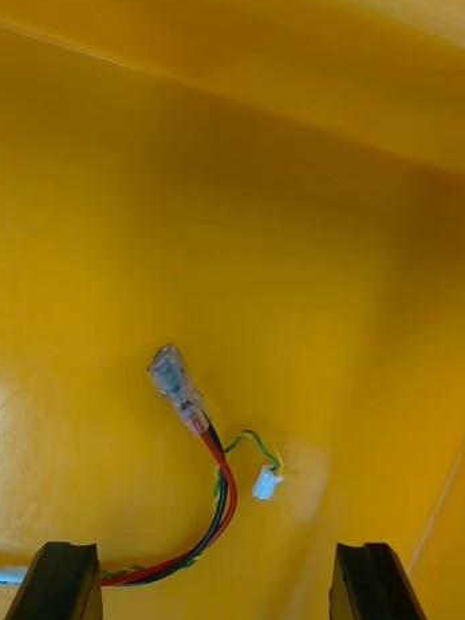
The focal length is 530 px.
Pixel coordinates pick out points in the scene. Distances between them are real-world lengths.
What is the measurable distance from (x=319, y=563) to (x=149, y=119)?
139 mm

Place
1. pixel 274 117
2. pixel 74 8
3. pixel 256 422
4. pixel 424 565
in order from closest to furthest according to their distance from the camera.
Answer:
pixel 74 8
pixel 274 117
pixel 256 422
pixel 424 565

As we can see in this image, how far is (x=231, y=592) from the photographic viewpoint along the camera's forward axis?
0.163 m

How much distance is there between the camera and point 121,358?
13.8cm

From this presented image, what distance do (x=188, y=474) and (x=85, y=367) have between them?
4.3 centimetres

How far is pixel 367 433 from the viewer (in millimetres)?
156

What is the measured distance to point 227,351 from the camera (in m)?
0.142

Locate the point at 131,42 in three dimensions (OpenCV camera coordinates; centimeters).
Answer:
(-2.2, -6.0, 11.6)

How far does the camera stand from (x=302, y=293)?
141mm

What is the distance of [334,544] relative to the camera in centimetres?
16.4

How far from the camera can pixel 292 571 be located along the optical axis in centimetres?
16.4

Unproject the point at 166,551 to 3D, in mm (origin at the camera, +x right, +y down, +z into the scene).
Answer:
(-19, 71, 155)

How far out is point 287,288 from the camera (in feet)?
0.459

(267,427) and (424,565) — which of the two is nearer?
(267,427)

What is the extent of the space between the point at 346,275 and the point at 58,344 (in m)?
0.077

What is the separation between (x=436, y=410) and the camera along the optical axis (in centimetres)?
15.7

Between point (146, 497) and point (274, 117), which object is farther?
point (146, 497)

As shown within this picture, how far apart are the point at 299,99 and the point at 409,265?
53mm

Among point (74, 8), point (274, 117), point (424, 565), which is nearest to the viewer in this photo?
point (74, 8)

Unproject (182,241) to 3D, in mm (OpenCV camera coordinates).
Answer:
(-12, -17, 132)

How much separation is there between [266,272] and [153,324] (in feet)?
0.105
